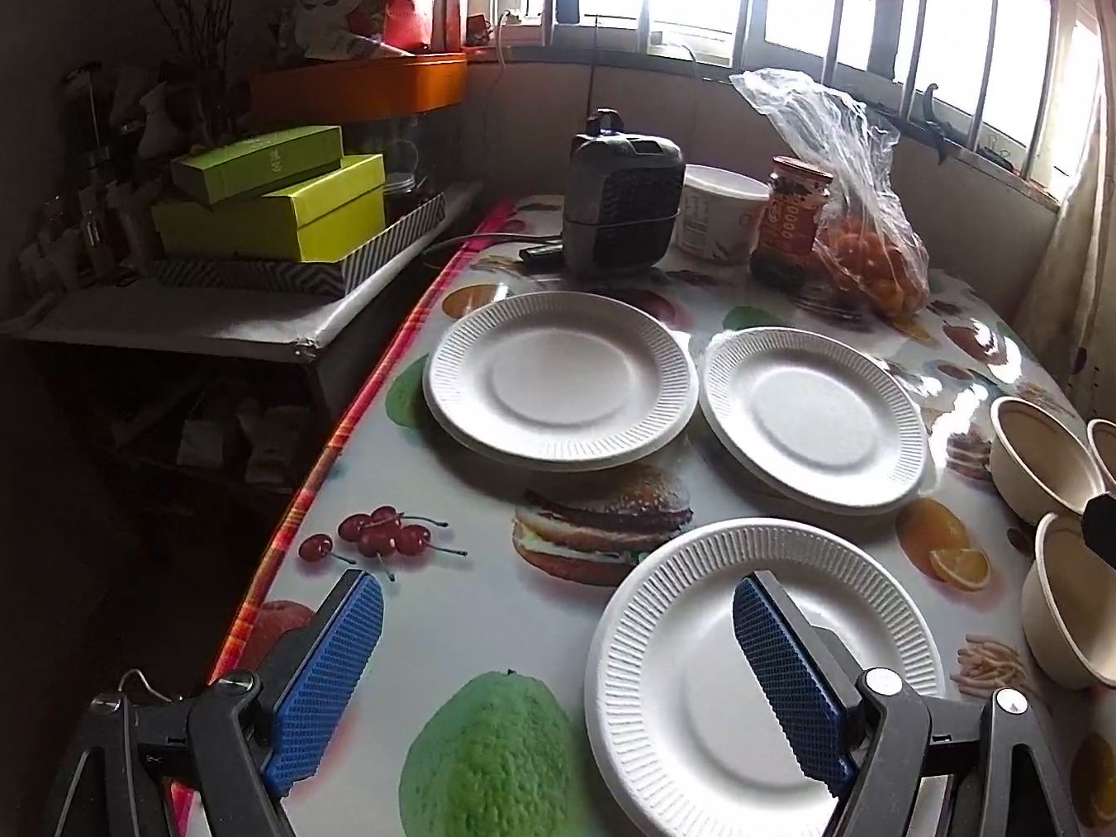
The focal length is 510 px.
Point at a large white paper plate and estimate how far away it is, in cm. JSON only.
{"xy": [540, 380], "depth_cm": 33.7}
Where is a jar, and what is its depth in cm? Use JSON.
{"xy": [784, 257], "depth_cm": 45.8}
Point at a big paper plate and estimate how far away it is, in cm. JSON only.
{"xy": [691, 749], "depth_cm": 17.3}
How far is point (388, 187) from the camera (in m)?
0.512
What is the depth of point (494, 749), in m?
0.174
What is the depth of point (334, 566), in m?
0.229
